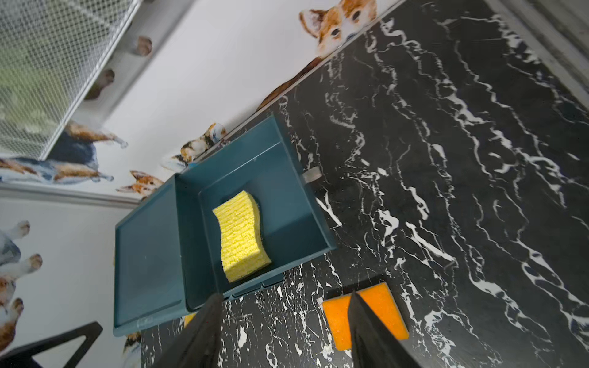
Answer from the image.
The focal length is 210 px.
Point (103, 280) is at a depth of 70.2 cm.
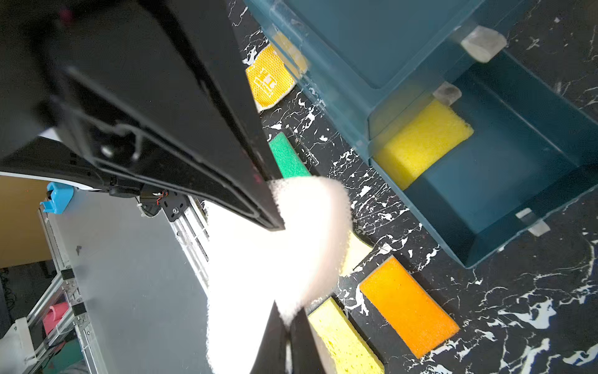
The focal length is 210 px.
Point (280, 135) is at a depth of 39.2 cm.
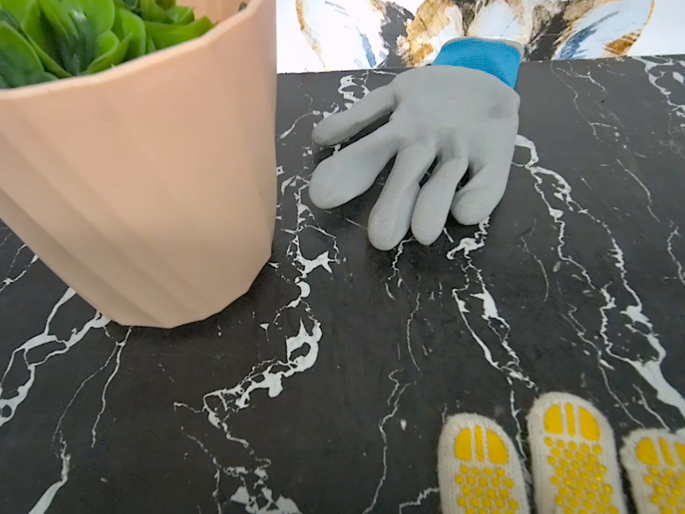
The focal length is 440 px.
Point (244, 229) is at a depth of 18.9 cm.
